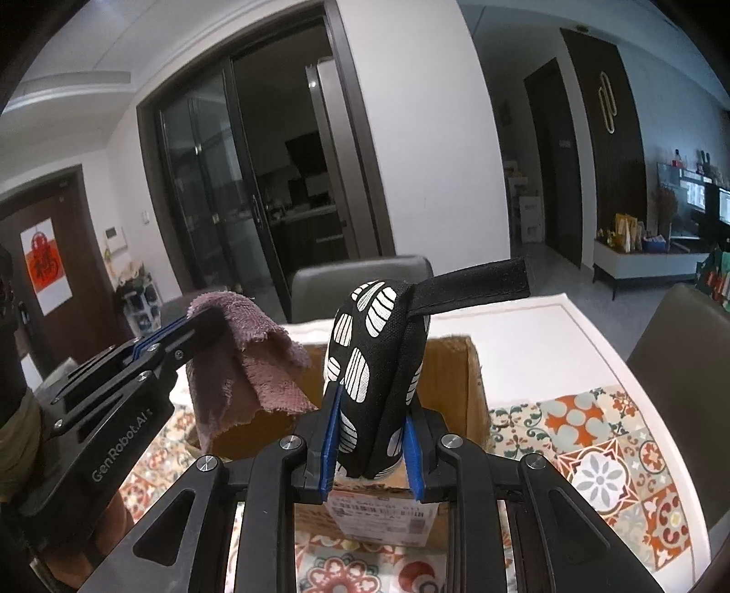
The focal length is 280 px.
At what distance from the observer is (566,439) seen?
25.0cm

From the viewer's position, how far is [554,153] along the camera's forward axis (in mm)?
2107

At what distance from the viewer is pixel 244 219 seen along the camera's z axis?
5.050ft

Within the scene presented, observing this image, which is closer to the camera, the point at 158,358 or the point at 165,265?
the point at 158,358

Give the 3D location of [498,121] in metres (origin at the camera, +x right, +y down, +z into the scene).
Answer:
(1.679, -2.511, 2.735)

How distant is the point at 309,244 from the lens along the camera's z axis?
11.190 ft

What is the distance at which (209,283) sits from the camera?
181.8 cm

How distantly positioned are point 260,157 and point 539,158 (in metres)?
3.49

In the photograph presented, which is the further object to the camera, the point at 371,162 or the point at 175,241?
the point at 175,241

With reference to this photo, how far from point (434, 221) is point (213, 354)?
1.29 metres

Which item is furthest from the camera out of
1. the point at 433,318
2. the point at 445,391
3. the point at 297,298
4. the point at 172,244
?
the point at 172,244

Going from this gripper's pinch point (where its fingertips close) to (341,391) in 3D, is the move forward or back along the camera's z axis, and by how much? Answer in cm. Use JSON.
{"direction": "back", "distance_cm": 2.3}

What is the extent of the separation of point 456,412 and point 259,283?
1.72m

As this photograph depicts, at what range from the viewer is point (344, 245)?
10.920ft

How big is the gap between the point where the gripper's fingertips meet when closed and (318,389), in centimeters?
18.7

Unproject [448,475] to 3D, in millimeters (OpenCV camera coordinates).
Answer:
(22, 45, 68)

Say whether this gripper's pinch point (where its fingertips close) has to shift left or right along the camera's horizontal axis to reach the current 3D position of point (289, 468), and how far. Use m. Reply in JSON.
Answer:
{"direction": "left", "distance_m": 0.024}

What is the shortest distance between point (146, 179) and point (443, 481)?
225.0cm

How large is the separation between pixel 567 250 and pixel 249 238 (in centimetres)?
295.4

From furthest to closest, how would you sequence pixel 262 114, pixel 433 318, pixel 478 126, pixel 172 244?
1. pixel 262 114
2. pixel 172 244
3. pixel 478 126
4. pixel 433 318

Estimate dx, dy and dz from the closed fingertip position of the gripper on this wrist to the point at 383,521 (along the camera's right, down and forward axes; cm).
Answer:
(0.8, 10.6, 2.6)

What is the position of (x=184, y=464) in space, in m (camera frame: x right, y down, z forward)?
(-0.289, 0.235, 0.323)

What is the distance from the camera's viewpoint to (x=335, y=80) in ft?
3.66

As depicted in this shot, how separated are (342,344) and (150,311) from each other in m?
2.25

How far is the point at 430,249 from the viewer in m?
1.34

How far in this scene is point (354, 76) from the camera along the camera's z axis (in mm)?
974

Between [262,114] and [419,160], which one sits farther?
[262,114]
